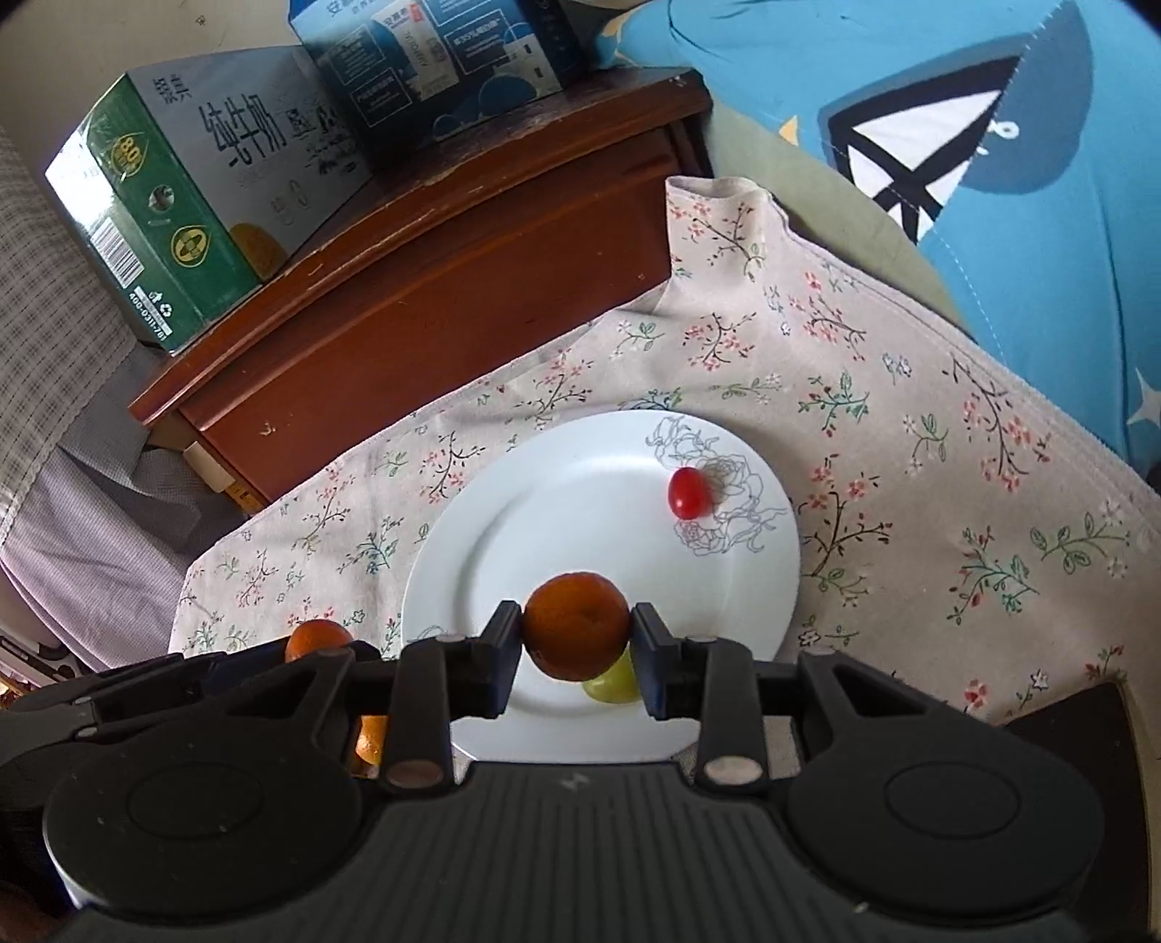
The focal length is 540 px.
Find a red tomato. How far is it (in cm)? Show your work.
Location: (691, 499)
Edges: (682, 467), (694, 518)
Span in pixels = sqrt((694 - 682)^2 + (518 - 467)^2) = 52 px
Real span: about 2.5 cm
Distance = focal length * real span / span in pixels = 540 * 2.5 / 52 = 26.0 cm
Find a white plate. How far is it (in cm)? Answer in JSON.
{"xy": [574, 499], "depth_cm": 30.2}
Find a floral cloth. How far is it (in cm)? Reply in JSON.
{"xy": [981, 548], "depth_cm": 17.9}
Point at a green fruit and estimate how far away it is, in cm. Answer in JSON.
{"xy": [618, 685], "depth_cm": 20.4}
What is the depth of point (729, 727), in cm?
6.8
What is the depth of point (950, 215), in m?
0.130
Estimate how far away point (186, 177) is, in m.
0.235
